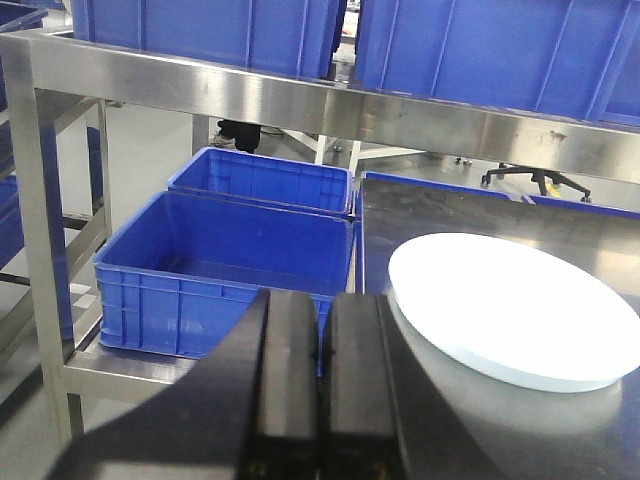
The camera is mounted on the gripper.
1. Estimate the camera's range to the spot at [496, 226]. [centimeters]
51.2 cm.
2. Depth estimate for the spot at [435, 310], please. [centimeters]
33.7 cm.
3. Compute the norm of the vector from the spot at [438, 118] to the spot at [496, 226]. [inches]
6.3 in.
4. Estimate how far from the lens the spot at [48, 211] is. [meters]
0.715 m.
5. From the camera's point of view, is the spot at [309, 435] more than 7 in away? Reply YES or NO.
NO.
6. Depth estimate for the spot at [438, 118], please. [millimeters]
599 mm.
